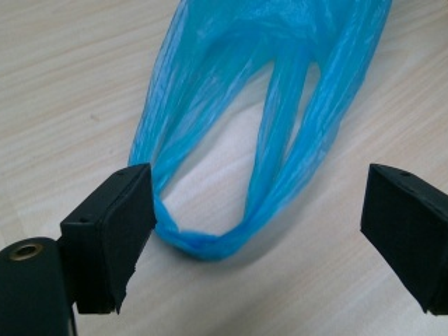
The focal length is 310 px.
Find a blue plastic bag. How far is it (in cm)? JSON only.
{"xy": [230, 35], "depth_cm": 20.9}
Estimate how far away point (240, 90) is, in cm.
19.6
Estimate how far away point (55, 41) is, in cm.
21.9
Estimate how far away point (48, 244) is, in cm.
6.7
